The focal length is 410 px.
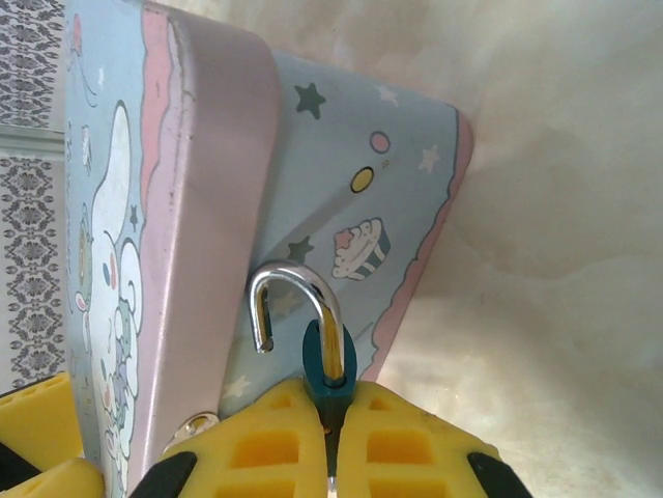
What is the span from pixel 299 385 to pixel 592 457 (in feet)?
0.211

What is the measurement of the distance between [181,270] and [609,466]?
9.4 cm

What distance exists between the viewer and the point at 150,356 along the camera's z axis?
7.7cm

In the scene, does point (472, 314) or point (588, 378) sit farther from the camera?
point (472, 314)

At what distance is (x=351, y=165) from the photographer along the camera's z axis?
0.078m

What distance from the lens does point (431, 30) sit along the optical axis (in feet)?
0.369

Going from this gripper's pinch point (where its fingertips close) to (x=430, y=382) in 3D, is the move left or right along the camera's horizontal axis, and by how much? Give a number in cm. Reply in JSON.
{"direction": "right", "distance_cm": 2.8}

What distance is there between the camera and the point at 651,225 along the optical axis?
76mm

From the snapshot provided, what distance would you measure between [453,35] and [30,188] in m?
0.786

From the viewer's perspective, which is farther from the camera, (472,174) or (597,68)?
(472,174)

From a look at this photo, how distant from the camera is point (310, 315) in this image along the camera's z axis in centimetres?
9.3

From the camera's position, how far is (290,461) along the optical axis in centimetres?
7.2

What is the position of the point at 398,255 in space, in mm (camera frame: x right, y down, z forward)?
(17, 1, 104)

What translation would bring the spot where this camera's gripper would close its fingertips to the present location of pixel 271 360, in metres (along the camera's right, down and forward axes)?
(-0.014, -0.011, 0.001)

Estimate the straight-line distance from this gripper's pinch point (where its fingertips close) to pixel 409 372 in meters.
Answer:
0.040

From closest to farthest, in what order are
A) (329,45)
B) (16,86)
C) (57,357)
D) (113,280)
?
(113,280) < (329,45) < (16,86) < (57,357)

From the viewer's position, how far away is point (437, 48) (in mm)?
111

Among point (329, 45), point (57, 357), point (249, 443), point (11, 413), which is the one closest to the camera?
point (249, 443)

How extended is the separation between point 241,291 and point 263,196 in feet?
0.059

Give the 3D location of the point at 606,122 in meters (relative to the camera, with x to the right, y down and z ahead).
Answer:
(0.055, -0.026, 0.081)

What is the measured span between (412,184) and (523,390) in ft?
0.185

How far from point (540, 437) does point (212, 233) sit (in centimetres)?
8.7

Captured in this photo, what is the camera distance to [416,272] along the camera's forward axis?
115mm

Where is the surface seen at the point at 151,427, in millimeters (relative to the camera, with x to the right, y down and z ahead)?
(-36, 35, 82)

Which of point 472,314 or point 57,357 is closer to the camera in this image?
point 472,314

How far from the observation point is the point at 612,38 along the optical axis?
0.080 meters

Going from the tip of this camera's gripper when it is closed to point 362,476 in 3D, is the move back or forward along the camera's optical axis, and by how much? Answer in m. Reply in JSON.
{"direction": "back", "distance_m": 0.035}
